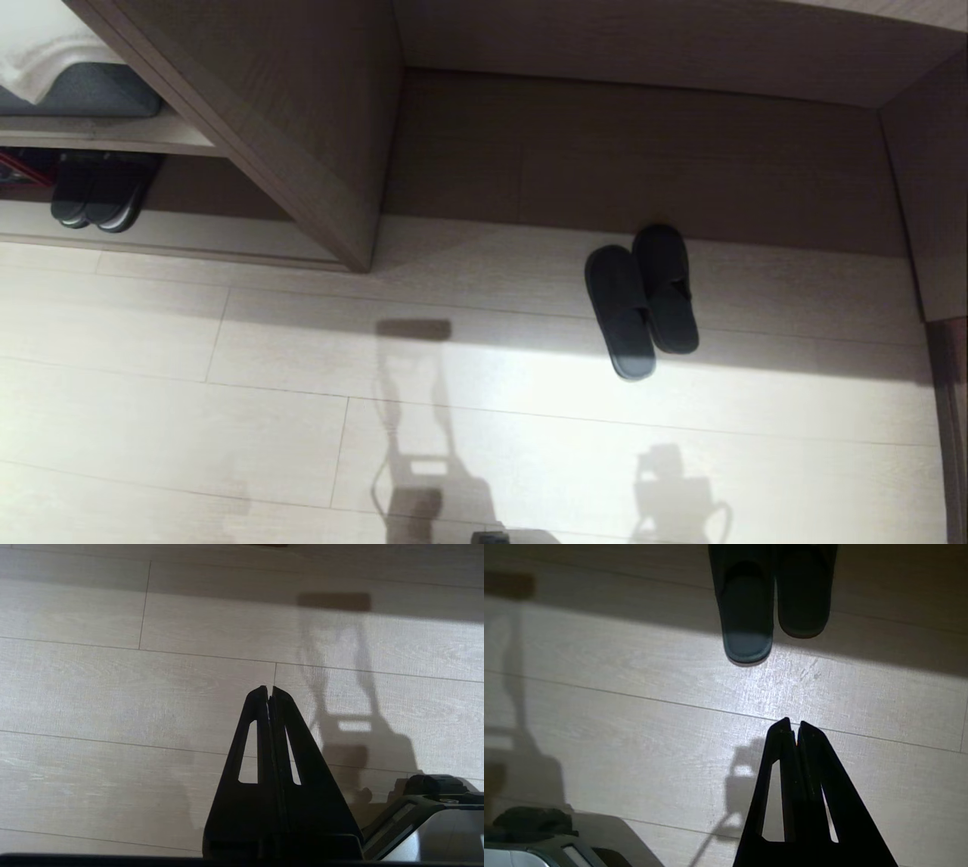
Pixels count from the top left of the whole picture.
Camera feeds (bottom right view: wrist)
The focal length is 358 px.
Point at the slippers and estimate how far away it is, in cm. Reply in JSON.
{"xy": [747, 606], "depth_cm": 56.3}
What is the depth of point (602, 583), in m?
0.586
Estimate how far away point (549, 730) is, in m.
0.574
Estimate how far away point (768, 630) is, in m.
0.565
